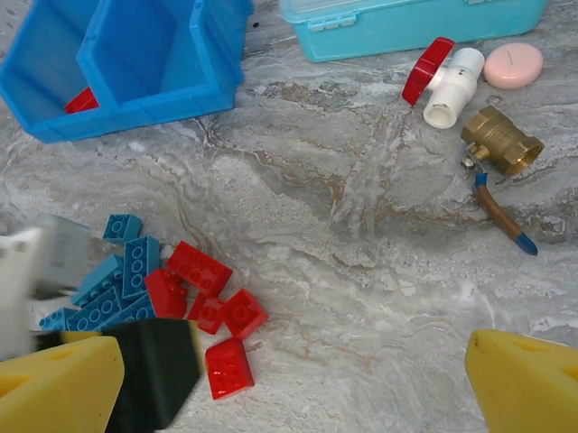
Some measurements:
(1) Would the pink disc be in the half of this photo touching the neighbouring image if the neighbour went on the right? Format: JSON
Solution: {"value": "yes"}
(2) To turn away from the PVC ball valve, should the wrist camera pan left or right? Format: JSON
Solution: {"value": "left"}
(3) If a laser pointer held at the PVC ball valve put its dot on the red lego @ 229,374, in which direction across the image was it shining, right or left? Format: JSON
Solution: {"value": "left"}
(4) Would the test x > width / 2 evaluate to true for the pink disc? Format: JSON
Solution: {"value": "yes"}
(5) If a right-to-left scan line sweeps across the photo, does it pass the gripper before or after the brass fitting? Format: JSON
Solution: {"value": "after"}
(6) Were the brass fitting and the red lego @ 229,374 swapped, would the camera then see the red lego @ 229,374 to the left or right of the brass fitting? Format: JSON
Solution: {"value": "right"}
